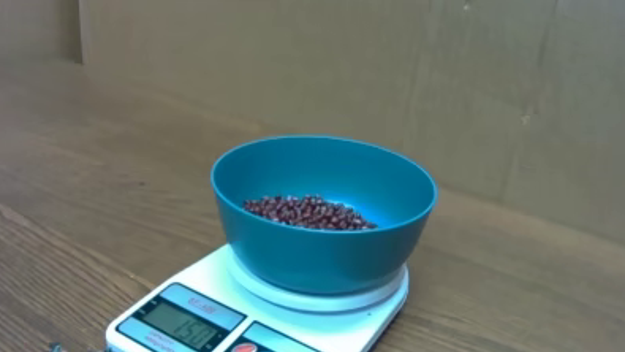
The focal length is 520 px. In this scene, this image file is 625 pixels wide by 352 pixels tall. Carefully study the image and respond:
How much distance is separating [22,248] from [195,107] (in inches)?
17.29

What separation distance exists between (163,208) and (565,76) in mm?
453

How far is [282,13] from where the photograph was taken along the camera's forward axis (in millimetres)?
734

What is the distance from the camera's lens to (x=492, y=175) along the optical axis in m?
0.621

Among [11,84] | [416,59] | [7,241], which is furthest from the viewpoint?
[11,84]

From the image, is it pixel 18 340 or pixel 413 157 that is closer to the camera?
pixel 18 340

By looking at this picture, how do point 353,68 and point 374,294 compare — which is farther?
point 353,68

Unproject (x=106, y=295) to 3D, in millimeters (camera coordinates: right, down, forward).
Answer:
(-154, 91, 406)

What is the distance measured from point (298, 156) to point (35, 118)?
1.514ft

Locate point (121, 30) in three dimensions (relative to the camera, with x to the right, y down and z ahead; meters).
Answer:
(-0.324, -0.248, 0.935)

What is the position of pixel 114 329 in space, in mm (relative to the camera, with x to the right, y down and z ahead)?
(-129, 101, 351)

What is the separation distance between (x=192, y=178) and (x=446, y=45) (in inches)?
13.39

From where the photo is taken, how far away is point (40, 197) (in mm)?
541

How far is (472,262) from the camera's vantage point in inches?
19.23

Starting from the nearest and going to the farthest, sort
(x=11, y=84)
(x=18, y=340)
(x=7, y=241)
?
(x=18, y=340)
(x=7, y=241)
(x=11, y=84)

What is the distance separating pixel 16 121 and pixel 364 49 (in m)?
0.471

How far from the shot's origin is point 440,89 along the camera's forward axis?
632mm

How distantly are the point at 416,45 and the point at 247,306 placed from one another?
0.408m

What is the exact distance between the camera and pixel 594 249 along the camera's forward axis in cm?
52.8

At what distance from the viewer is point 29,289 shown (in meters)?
0.407

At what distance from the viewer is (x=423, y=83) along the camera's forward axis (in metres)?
0.643

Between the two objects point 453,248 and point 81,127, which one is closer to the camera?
point 453,248

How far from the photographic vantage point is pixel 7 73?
3.049 ft
